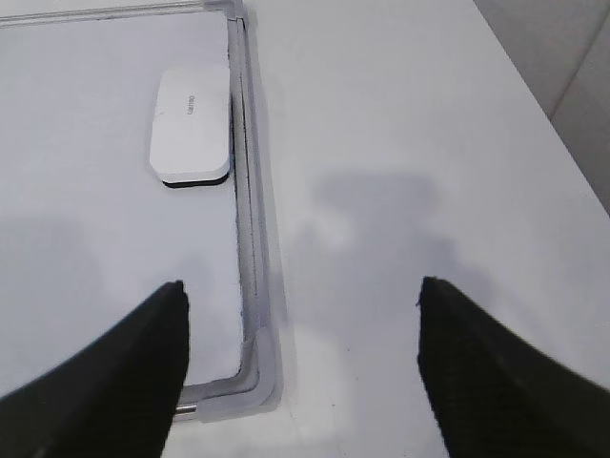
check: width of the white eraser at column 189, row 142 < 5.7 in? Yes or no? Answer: Yes
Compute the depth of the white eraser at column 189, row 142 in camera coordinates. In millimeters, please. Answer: 372 mm
